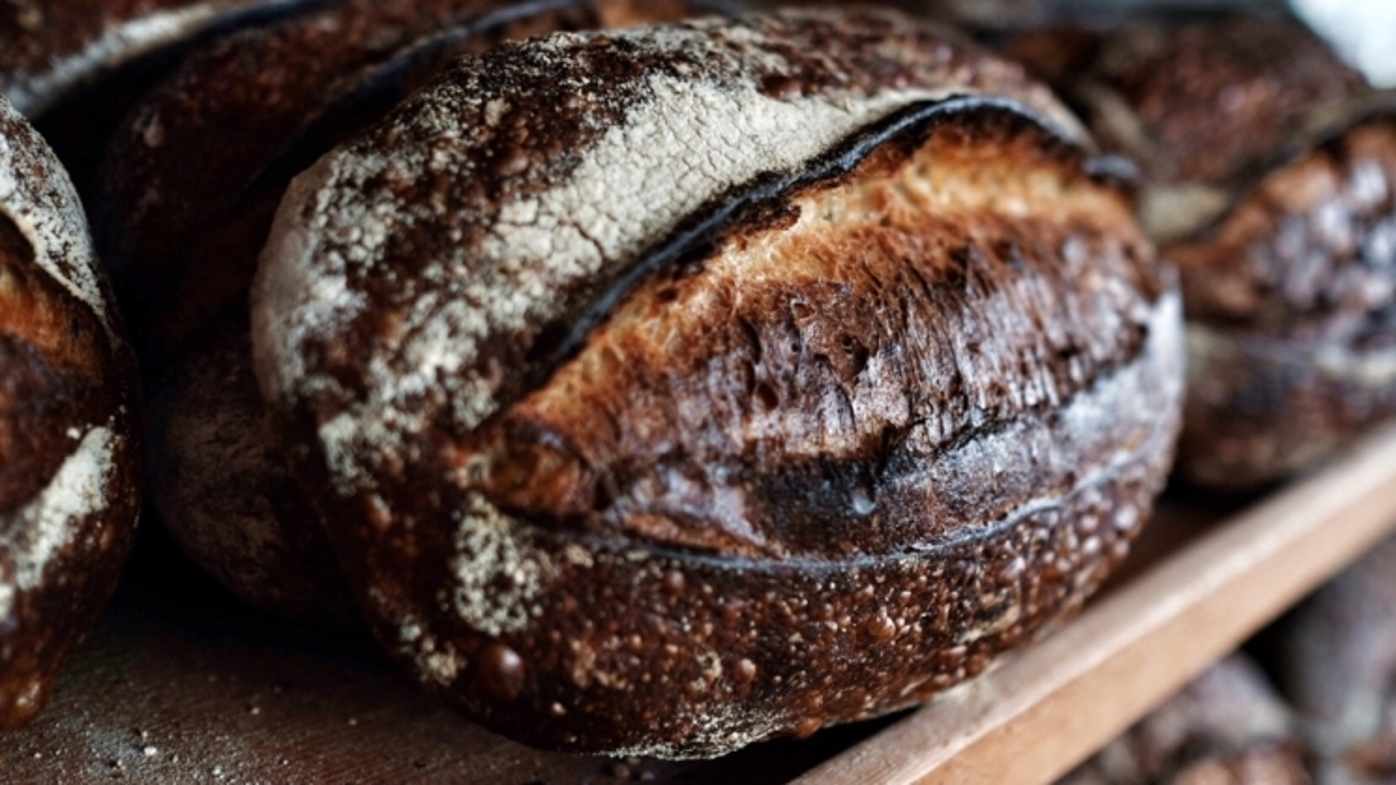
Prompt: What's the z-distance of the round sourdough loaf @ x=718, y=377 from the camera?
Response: Around 46.3 cm.

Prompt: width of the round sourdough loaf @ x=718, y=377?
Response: Maybe 23.0 cm.

